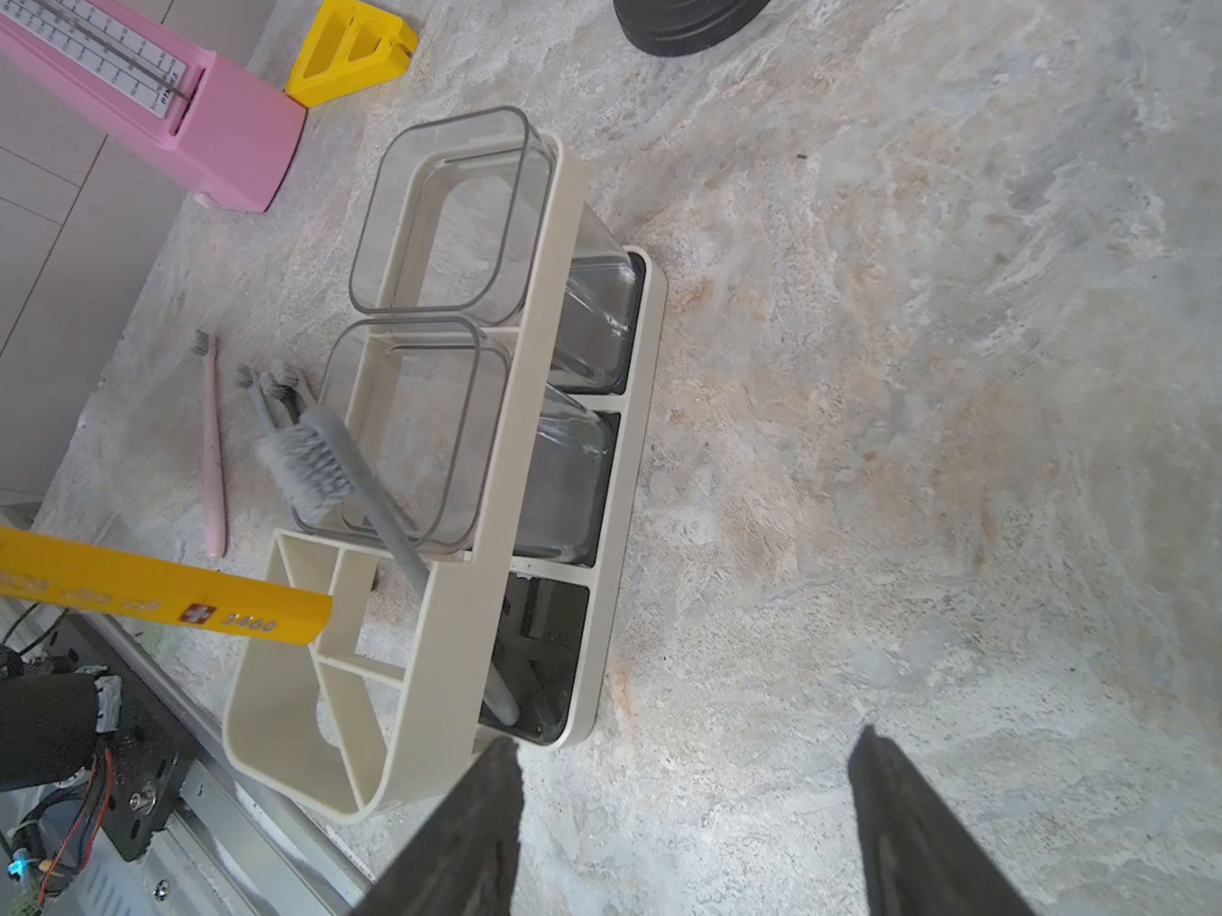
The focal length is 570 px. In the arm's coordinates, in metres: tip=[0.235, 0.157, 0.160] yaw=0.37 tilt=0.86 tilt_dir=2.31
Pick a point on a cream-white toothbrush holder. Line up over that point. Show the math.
Cream-white toothbrush holder: pixel (515, 388)
Going straight down, the gripper lands at: (837, 693)
Gap right in the picture ≈ -0.088 m
Gap up in the picture ≈ 0.095 m
Picture right, in the arm's axes = (cos(yaw), sin(yaw)) = (cos(0.37), sin(0.37)) = (0.932, 0.362)
Picture up, in the arm's axes = (-sin(yaw), cos(yaw)) = (-0.362, 0.932)
Move = gap right × picture right + gap up × picture up = -0.088 × (0.932, 0.362) + 0.095 × (-0.362, 0.932) = (-0.116, 0.057) m
Target = tip + move = (0.235, 0.157) + (-0.116, 0.057) = (0.119, 0.214) m
Length of the move = √((-0.116)² + 0.057²) = 0.129 m
Already lined up (within 0.02 m)? 0.129 ≥ 0.02, so no
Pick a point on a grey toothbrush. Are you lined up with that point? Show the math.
Grey toothbrush: pixel (357, 477)
Going straight down, the gripper lands at: (837, 693)
Gap right in the picture ≈ -0.113 m
Gap up in the picture ≈ 0.060 m
Picture right, in the arm's axes = (cos(yaw), sin(yaw)) = (cos(0.37), sin(0.37)) = (0.932, 0.362)
Picture up, in the arm's axes = (-sin(yaw), cos(yaw)) = (-0.362, 0.932)
Move = gap right × picture right + gap up × picture up = -0.113 × (0.932, 0.362) + 0.060 × (-0.362, 0.932) = (-0.127, 0.015) m
Target = tip + move = (0.235, 0.157) + (-0.127, 0.015) = (0.108, 0.172) m
Length of the move = √((-0.127)² + 0.015²) = 0.128 m
Lined up (within 0.02 m)? 0.128 ≥ 0.02, so no
